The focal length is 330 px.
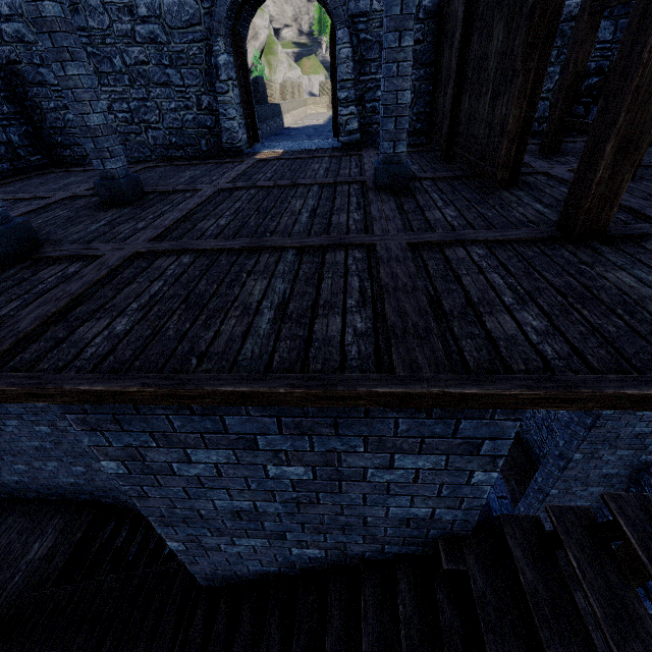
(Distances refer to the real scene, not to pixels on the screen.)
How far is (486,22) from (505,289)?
16.6ft

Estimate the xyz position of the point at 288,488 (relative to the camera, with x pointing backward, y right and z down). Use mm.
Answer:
(-2613, -298, 1303)

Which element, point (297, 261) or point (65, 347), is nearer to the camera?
point (65, 347)

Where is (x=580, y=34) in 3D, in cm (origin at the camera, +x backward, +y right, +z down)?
(-575, 449, -515)

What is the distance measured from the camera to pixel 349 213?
442cm

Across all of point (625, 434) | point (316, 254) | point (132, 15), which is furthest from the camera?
point (132, 15)

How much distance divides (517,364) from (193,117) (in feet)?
35.0

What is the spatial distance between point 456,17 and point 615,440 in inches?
356

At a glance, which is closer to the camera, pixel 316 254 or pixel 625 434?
pixel 316 254

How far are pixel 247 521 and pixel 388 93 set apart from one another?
5.47 metres

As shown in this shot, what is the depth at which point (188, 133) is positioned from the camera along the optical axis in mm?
9445

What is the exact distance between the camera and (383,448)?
2217mm

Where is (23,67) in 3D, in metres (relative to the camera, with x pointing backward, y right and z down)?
(-8.78, -8.14, -6.96)

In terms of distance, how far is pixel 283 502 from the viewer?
109 inches

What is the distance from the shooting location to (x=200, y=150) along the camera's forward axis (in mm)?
9672

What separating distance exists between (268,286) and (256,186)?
390 cm

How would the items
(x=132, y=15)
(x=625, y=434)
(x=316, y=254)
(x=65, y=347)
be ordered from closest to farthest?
(x=65, y=347), (x=316, y=254), (x=625, y=434), (x=132, y=15)

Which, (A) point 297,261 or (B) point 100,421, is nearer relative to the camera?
(B) point 100,421

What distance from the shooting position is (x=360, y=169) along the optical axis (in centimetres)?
679

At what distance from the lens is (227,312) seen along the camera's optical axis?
259cm

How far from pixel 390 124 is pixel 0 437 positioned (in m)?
9.91

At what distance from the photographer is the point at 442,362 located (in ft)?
6.28

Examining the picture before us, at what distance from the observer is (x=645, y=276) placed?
8.59 ft
